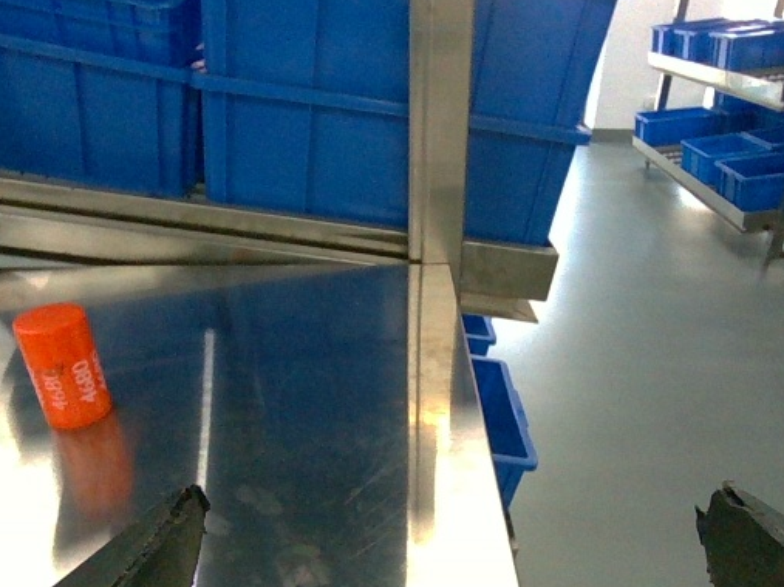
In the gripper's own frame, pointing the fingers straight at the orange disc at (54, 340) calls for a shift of 24.8 centimeters to the left and 12.9 centimeters down.
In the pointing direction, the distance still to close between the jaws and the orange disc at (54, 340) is 29.9 centimeters.
